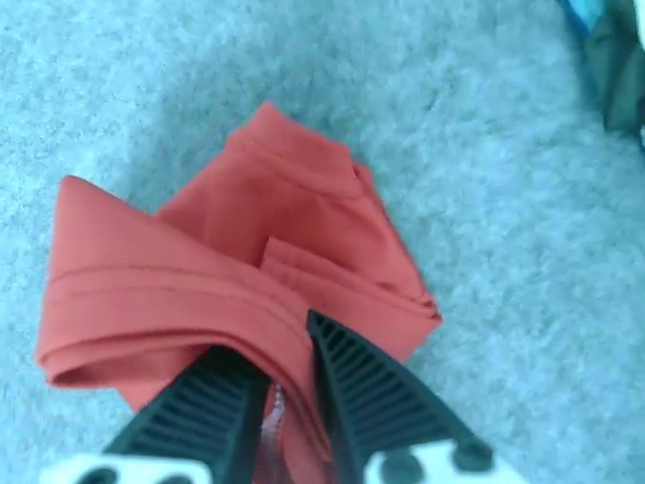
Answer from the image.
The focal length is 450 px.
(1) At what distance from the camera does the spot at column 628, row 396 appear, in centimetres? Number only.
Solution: 21.9
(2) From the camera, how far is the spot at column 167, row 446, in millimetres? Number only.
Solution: 81
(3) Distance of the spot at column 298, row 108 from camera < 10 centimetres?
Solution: no
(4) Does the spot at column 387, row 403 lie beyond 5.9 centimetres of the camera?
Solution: yes
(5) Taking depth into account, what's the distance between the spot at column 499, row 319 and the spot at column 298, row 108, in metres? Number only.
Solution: 0.145
